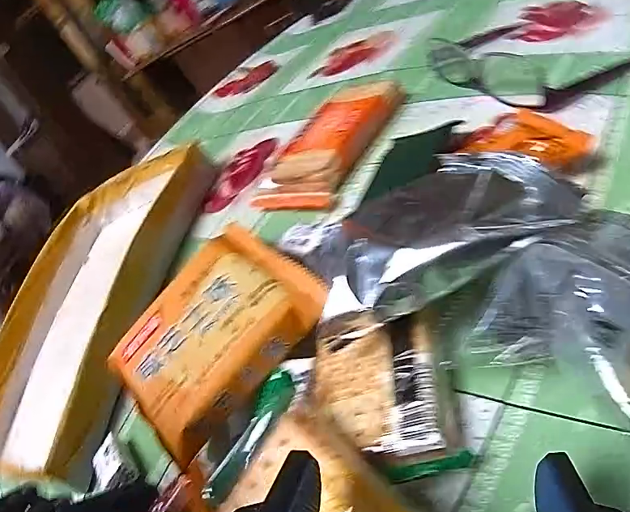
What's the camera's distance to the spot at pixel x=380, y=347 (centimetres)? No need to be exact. 18 cm
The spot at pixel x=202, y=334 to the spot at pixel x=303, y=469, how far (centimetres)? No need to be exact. 12 cm
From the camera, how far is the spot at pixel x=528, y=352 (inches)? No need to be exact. 6 in
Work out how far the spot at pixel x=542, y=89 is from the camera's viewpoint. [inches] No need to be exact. 10 in
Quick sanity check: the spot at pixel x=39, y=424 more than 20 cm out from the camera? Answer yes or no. yes
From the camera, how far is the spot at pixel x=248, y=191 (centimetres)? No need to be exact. 38 cm
